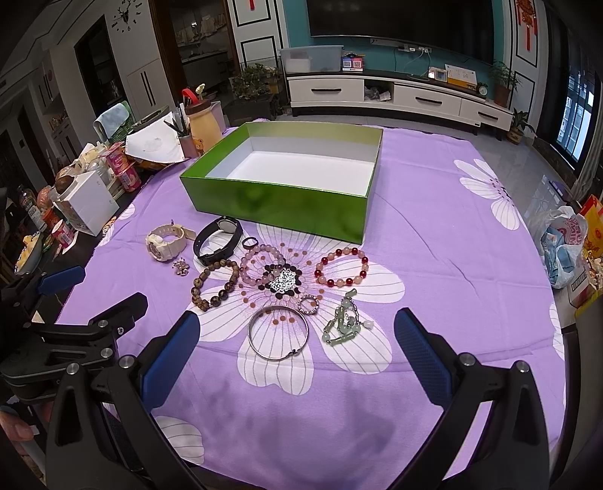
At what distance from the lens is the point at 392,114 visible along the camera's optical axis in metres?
1.579

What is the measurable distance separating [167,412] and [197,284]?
0.527 feet

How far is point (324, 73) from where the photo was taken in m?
1.428

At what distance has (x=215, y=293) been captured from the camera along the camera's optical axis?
0.853 ft

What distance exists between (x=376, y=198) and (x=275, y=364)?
26.9 cm

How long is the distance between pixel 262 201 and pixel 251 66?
7.085 feet

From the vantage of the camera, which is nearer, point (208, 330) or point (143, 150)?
point (208, 330)

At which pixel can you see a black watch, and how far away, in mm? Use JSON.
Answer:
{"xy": [217, 239], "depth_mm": 317}

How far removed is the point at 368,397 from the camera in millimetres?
170

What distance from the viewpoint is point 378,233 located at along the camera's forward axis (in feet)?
0.956

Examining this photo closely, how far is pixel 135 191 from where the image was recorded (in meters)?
0.470

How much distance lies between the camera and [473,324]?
0.628 feet

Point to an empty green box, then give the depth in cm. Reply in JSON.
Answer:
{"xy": [279, 204], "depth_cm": 28.1}

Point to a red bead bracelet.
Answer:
(342,265)

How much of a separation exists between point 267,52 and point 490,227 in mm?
2209

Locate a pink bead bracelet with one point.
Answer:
[262, 264]

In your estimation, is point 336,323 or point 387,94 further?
point 387,94

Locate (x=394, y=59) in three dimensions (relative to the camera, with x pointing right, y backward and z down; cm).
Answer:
(83.4, -139.7, -160.9)

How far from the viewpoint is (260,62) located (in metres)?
1.624

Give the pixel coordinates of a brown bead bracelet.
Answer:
[215, 285]

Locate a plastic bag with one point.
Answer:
[565, 241]

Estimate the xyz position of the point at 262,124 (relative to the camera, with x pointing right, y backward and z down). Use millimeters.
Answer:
(-71, -417, -241)

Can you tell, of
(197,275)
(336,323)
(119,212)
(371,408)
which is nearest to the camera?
(371,408)
